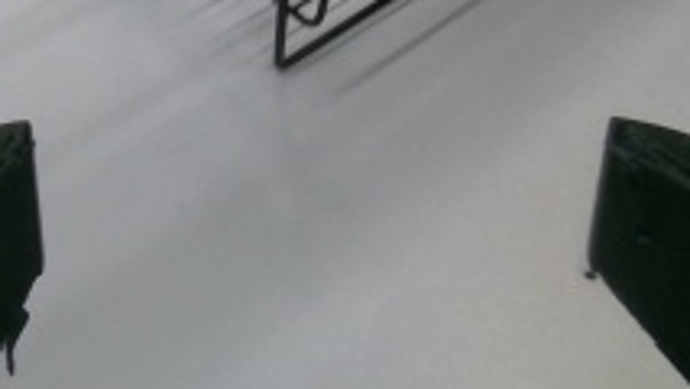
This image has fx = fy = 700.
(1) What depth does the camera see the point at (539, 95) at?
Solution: I'd estimate 11.7 in.
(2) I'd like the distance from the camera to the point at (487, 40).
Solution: It's 12.3 in away.
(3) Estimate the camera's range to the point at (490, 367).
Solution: 9.1 in or so.
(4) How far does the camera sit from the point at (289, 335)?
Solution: About 8.9 in.
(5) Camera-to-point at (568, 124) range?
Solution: That's 11.5 in.
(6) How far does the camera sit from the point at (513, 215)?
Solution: About 10.3 in from the camera.
